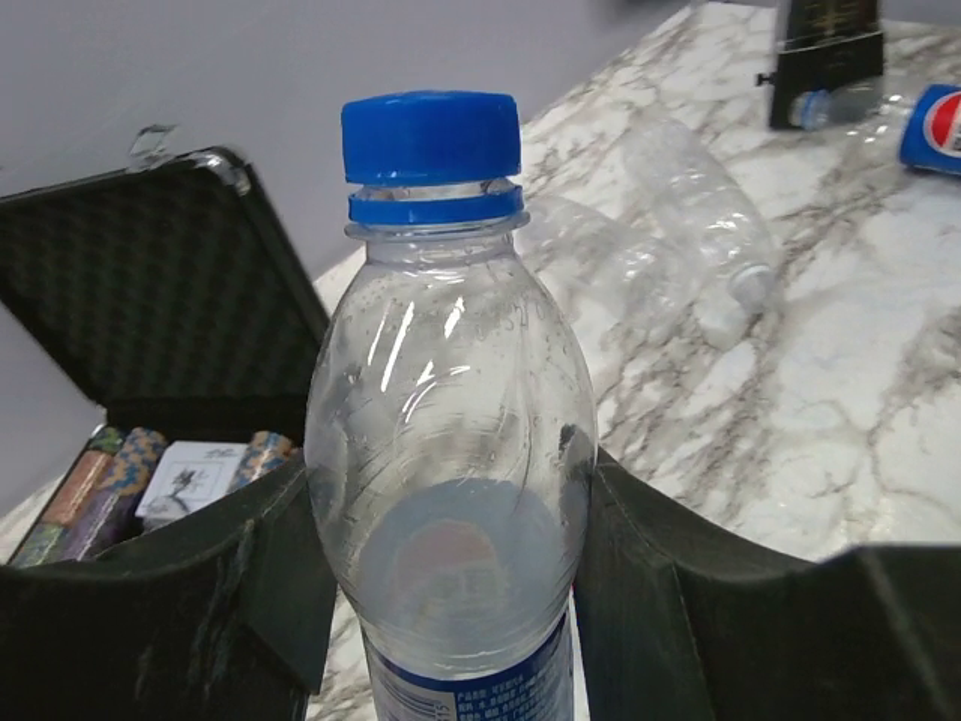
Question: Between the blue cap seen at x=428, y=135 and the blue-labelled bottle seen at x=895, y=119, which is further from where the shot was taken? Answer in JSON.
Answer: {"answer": "blue-labelled bottle"}

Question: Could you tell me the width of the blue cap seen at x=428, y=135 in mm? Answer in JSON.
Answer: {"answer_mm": 13}

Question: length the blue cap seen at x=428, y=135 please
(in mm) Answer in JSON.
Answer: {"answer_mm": 28}

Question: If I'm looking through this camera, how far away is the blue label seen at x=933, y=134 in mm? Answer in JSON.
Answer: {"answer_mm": 421}

